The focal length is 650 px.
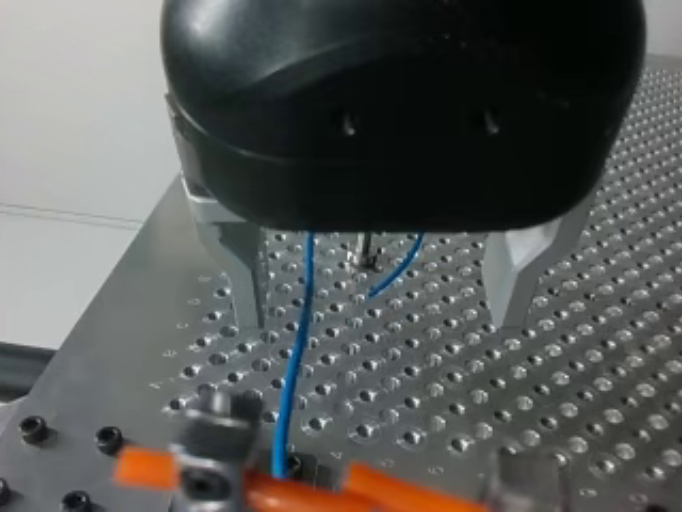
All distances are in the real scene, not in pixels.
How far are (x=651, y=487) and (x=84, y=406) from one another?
0.770 ft

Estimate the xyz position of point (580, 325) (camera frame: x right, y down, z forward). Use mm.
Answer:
(128, 37, 349)

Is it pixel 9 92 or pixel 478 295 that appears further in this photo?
pixel 9 92

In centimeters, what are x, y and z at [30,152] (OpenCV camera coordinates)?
(-71.5, -23.8, 149.4)

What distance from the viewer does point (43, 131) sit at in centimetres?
145.8

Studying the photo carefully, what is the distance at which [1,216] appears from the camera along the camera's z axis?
1.584m

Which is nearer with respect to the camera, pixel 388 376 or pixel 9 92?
pixel 388 376

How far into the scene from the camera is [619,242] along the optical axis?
422 millimetres

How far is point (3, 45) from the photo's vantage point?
1352mm

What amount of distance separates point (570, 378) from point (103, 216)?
1450 millimetres

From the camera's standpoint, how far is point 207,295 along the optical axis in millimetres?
338

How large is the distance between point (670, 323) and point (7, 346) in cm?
35.2

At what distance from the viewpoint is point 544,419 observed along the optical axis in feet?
0.949

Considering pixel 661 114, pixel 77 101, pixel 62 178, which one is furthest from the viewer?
pixel 62 178

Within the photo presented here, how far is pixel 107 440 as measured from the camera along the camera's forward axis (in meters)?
0.254

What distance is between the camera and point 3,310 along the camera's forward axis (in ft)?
4.329

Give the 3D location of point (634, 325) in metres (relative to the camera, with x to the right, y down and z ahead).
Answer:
(0.159, 0.038, 0.355)

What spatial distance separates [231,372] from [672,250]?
296 mm

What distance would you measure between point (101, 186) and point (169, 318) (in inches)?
51.87

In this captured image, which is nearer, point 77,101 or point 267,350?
point 267,350

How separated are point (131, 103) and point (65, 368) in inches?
47.96

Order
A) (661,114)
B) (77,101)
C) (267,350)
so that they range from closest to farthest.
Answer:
(267,350) → (661,114) → (77,101)

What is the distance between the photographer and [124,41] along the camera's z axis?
132.1 centimetres
